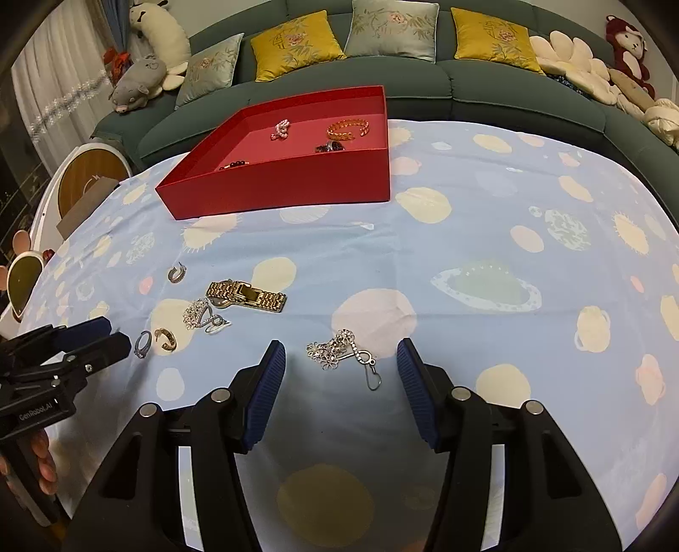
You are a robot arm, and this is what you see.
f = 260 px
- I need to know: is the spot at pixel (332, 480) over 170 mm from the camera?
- No.
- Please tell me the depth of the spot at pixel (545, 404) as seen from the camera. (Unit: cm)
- 9.4 cm.
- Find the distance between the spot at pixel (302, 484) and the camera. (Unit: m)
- Maybe 0.096 m.
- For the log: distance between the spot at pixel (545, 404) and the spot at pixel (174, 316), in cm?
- About 25.5 cm, straight-line.
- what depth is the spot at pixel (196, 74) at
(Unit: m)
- 0.925 m.
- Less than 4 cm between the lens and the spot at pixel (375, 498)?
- No.
